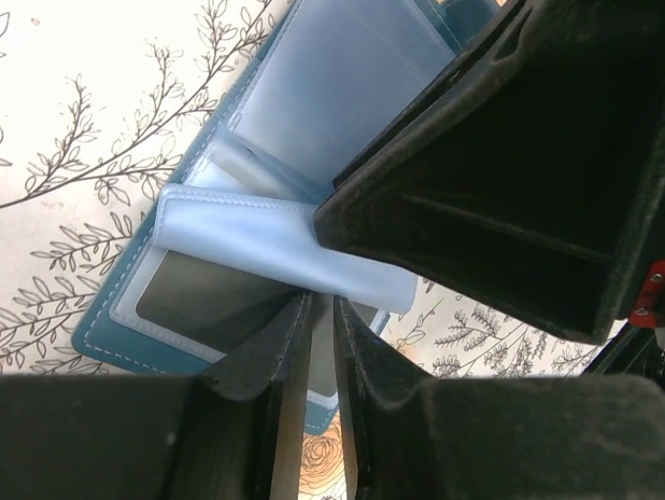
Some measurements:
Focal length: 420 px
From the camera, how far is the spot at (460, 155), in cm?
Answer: 9.3
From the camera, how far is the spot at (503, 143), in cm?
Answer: 8.6
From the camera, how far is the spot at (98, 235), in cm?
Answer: 11.9
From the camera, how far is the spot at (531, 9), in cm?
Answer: 6.8
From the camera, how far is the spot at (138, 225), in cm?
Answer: 12.4
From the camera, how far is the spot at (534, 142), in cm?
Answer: 8.3
